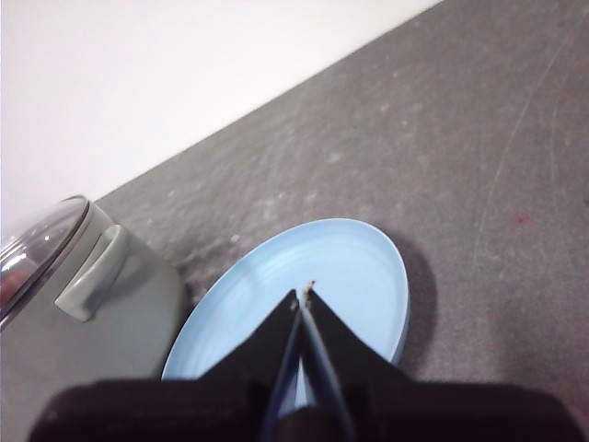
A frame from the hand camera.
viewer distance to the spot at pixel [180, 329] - 0.352 m
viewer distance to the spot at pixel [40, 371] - 0.260 m
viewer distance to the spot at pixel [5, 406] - 0.250 m
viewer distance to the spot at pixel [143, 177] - 0.933 m
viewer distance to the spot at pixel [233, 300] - 0.360 m
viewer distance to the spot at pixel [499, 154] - 0.319 m
